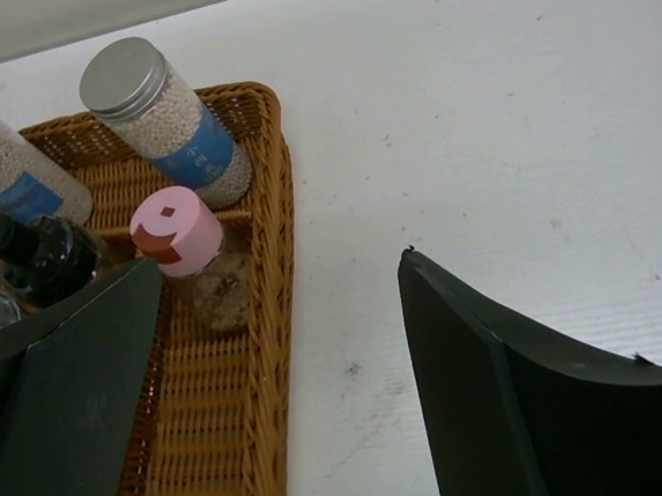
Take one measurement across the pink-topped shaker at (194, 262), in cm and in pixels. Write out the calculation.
Real size ≈ 5.1 cm
Edge pixels: (170, 284), (231, 231)
Size in the image = √((231 - 170)² + (284 - 231)²) = 81 px
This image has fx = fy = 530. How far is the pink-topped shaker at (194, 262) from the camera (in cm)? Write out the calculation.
Distance from the camera = focal length × real size / size in the image = 530 × 5.1 / 81 = 33.4 cm
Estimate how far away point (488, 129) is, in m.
0.422
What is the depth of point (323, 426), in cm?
34.4
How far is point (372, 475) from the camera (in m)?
0.322
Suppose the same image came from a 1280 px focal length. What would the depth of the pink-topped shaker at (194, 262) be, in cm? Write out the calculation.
Distance from the camera = focal length × real size / size in the image = 1280 × 5.1 / 81 = 80.6 cm
